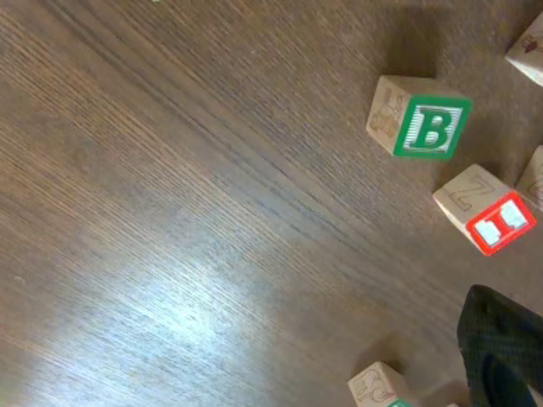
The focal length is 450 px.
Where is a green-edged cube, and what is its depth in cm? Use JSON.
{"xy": [421, 110], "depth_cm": 19.6}
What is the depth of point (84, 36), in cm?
19.8
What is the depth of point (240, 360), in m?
0.303
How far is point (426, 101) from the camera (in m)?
0.194
